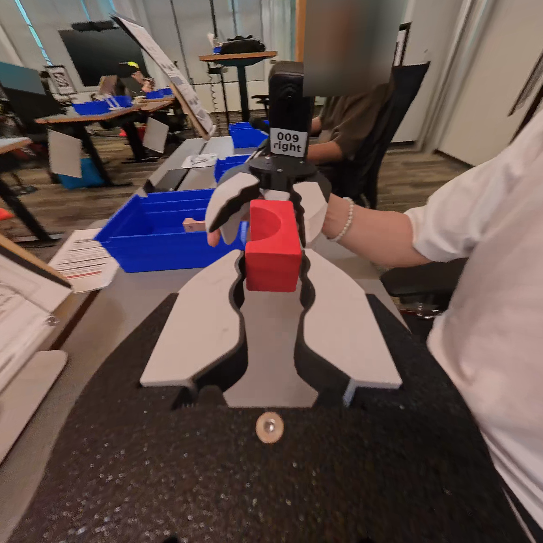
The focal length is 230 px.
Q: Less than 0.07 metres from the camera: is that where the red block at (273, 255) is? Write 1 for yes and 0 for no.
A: 0
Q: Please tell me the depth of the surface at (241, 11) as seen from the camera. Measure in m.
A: 4.832 metres
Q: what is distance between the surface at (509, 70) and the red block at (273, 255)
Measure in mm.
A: 3767 millimetres
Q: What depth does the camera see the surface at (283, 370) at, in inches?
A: 13.2 inches
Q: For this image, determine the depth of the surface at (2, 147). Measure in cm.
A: 141.0 centimetres
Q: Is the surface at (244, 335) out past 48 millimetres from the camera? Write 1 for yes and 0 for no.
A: 1
